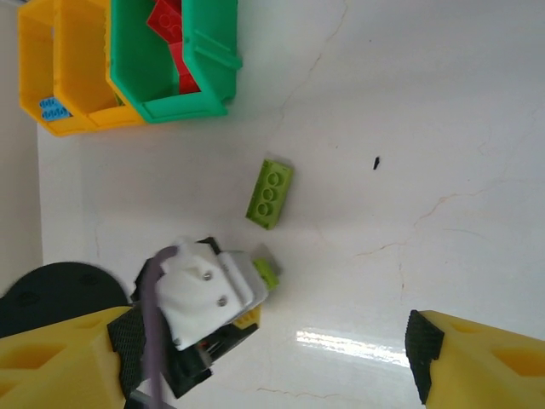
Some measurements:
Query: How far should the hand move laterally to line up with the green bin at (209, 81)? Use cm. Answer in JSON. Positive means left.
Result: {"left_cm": 6.2}
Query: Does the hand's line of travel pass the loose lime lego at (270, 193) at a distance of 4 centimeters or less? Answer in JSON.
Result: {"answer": false}
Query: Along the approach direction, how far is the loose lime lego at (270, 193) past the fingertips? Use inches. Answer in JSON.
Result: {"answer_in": 9.1}
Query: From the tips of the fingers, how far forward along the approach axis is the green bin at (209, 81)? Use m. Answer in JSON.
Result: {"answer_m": 0.261}
